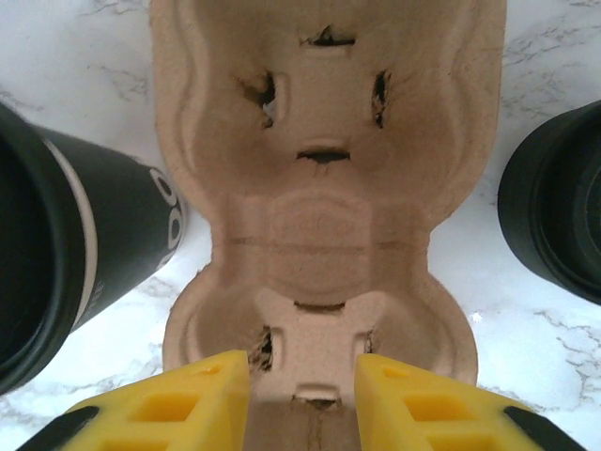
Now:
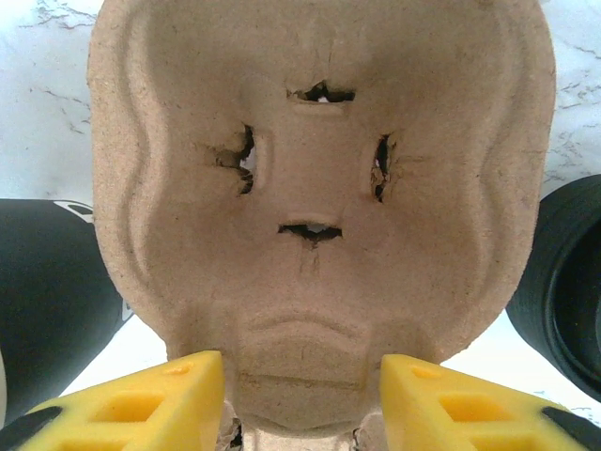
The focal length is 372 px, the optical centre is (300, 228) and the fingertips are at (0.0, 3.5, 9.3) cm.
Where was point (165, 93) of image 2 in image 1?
[206, 29]
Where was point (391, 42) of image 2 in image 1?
out of view
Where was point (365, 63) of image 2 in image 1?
[361, 7]
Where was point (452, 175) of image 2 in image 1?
[430, 78]
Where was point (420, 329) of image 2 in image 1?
[412, 206]
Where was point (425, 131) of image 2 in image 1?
[411, 54]
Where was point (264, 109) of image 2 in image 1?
[281, 56]
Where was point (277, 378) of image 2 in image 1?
[298, 246]
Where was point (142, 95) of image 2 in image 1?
[189, 30]
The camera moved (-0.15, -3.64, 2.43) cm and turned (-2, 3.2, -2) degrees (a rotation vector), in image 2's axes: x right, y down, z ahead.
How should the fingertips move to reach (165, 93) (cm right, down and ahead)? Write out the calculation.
In image 1: (206, 29)
Lens distortion: small
Corrected for the turn = (206, 29) rotated by (2, -3.2, 2) degrees = (189, 5)
Shift in y = 5 - 93 = -88 px
Pixels from centre = 5 - 228 = -223 px
Depth = (focal length * move down - pixels from centre * move ahead) / shift = (372 * (-3.64) - (-223) * 2.43) / (-88) = (-1354.08 - (-541.89)) / (-88) = -812.19 / (-88) = 9.2 cm
Right of the camera = (x - centre x) * depth / focal length = (165 - 300) * 9.2 / 372 = -3.3 cm
Down from the camera = (y - centre y) * depth / focal length = (93 - 228) * 9.2 / 372 = -3.3 cm
Offset = (right, down, depth) - fingertips = (-3.3, -3.3, 9.2) - (0.0, 3.5, 9.3) = (-3.3, -6.8, -0.1) cm
Between the fingers? no
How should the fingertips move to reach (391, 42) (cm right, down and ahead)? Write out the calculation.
In image 1: out of view, so can't triangulate
Estimated depth ~ 9.7 cm
Right of the camera = (x - centre x) * depth / focal length = (391 - 300) * 9.7 / 372 = 2.4 cm
Down from the camera = (y - centre y) * depth / focal length = (42 - 228) * 9.7 / 372 = -4.8 cm
Offset = (right, down, depth) - fingertips = (2.4, -4.8, 9.7) - (0.0, 3.5, 9.3) = (2.4, -8.3, 0.4) cm
Between the fingers? no
